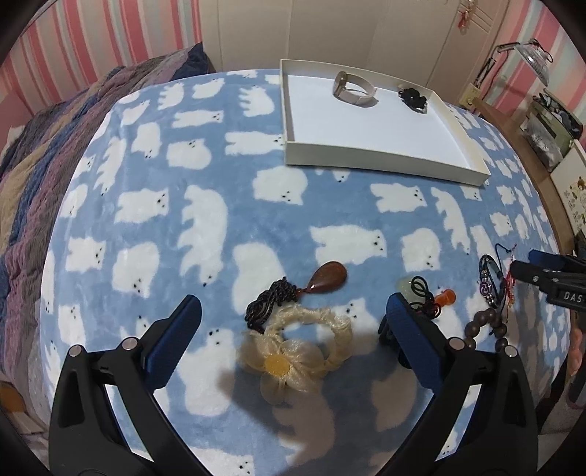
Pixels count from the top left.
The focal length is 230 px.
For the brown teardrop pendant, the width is one inch.
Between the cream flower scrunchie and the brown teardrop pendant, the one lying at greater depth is the brown teardrop pendant.
